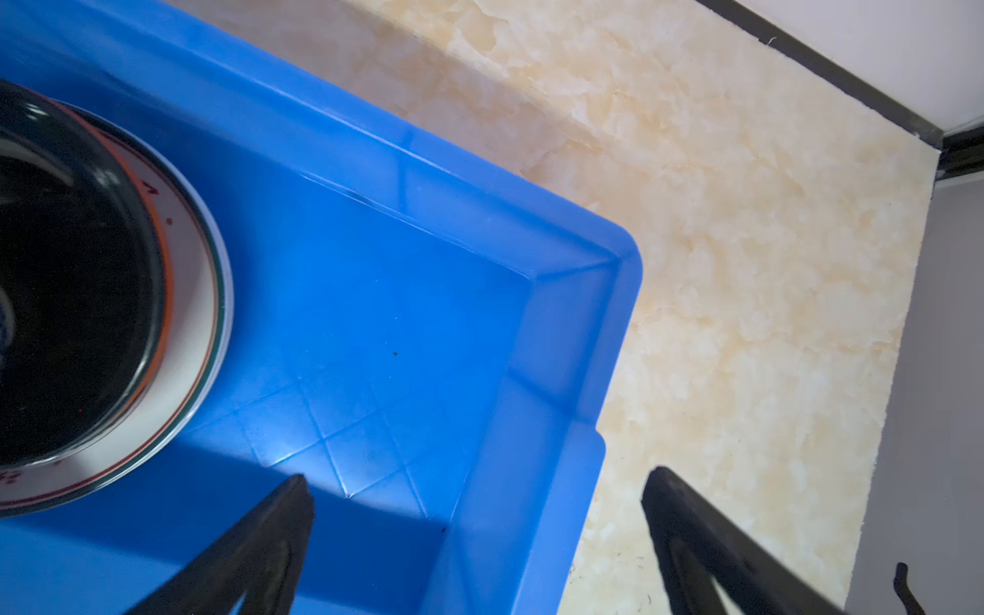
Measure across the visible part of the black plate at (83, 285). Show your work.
Physical size ~ 12.5 cm
Edge pixels: (83, 125), (83, 442)
Size in pixels = 442 - 125 = 317 px
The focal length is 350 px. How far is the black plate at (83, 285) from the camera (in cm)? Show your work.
Depth = focal length * physical size / size in pixels = 350 * 12.5 / 317 = 13.8 cm
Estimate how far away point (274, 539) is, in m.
0.078
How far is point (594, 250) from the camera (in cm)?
14.7
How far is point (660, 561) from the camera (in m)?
0.090
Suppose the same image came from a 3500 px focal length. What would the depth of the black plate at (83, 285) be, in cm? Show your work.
Depth = focal length * physical size / size in pixels = 3500 * 12.5 / 317 = 138.0 cm
